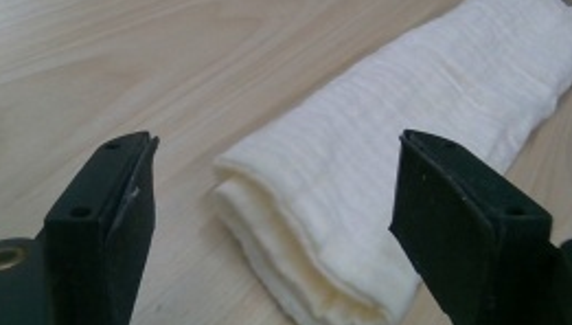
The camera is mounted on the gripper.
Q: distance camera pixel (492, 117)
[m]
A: Its depth is about 0.234 meters.
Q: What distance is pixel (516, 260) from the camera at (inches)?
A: Its depth is about 2.9 inches.
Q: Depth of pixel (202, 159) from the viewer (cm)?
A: 18.4 centimeters, roughly.
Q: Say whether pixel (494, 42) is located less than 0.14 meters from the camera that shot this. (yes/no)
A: no
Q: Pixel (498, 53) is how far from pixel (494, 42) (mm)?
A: 9 millimeters or so.
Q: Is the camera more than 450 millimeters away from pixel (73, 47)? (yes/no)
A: no
